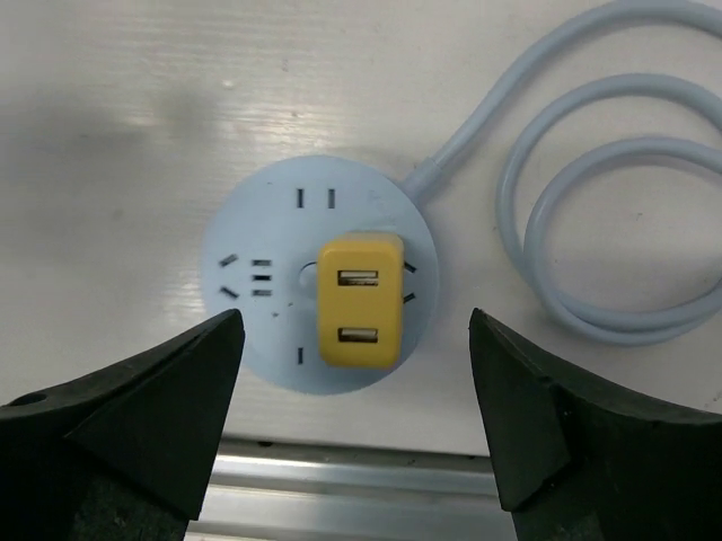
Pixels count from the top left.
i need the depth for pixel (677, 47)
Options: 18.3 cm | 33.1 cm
18.3 cm

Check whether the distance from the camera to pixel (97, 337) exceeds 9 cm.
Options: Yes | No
Yes

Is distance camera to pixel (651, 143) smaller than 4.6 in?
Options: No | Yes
No

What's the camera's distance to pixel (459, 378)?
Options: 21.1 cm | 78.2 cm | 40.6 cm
21.1 cm

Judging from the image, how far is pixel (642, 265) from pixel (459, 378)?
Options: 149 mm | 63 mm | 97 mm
97 mm

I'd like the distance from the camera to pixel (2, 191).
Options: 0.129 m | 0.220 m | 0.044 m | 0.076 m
0.220 m

